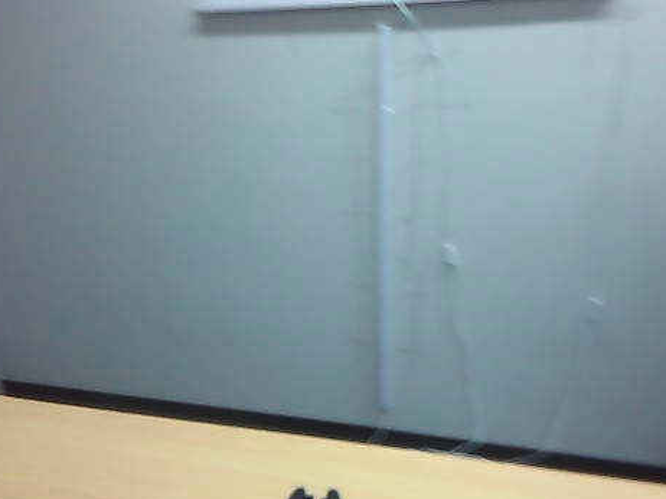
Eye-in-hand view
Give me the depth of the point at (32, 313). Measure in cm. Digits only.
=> 264.4
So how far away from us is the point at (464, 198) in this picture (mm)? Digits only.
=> 1991
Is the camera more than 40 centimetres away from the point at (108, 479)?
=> Yes
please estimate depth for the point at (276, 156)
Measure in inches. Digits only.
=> 84.2
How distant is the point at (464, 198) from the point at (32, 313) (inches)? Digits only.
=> 68.7
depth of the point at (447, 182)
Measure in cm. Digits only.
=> 199.2
